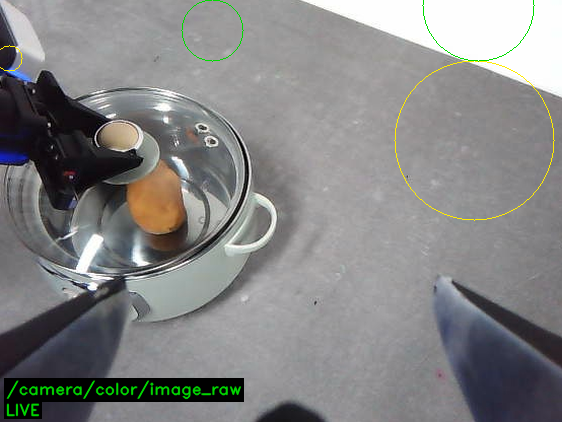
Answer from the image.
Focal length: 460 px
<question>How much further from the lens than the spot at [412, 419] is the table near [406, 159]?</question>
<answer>The table near [406, 159] is 7.2 inches farther back.</answer>
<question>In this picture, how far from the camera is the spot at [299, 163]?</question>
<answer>Close to 26.2 inches.</answer>
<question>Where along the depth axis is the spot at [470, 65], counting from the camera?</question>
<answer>About 31.0 inches.</answer>
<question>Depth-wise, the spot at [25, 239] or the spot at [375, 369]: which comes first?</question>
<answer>The closer one is the spot at [25, 239].</answer>
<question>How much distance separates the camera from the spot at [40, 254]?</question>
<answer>The depth is 16.6 inches.</answer>
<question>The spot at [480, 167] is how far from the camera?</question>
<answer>The depth is 26.4 inches.</answer>
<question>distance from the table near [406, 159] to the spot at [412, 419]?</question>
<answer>Around 13.8 inches.</answer>
